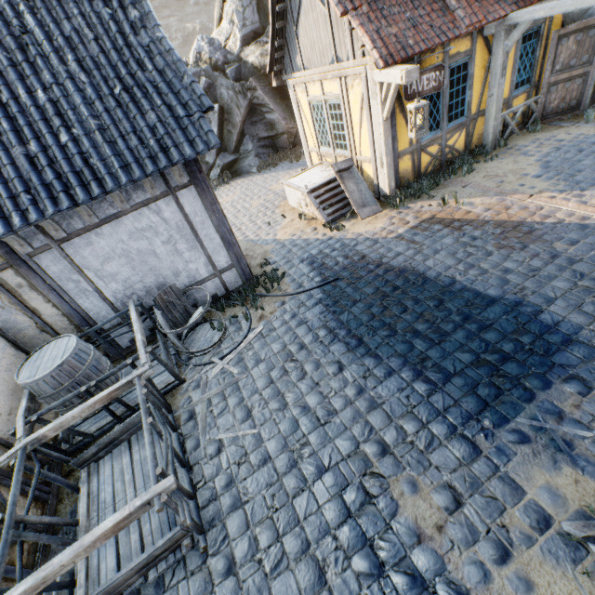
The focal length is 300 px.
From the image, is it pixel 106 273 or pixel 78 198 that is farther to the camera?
pixel 106 273

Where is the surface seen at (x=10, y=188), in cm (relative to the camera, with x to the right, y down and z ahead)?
(-363, -138, 377)

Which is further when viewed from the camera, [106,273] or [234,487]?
[106,273]

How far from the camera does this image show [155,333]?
20.2ft

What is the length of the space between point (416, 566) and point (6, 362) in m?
6.08

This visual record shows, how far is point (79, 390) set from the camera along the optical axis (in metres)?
4.10

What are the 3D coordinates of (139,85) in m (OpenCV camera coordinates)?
(-2.22, -2.99, 4.19)

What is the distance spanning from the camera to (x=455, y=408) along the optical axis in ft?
11.7

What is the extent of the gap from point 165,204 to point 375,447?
16.2 ft

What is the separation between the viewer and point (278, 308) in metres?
5.86

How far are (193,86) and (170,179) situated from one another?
1.44 meters

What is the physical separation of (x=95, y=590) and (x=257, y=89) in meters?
15.1

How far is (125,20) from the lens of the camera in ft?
13.7

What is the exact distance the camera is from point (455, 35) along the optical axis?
609 centimetres

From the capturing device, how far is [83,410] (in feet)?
12.3

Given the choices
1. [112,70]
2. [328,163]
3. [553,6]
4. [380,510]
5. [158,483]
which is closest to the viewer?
[158,483]

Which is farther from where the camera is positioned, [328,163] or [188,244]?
[328,163]

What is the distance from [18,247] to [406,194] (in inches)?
308

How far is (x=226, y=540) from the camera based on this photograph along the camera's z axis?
10.5 ft

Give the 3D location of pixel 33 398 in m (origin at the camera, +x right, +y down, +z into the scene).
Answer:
(-3.82, 1.46, 4.32)

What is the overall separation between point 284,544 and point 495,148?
10.3m

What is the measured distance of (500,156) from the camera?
8008 mm

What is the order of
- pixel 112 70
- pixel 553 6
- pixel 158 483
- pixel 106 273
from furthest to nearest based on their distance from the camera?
1. pixel 553 6
2. pixel 106 273
3. pixel 112 70
4. pixel 158 483
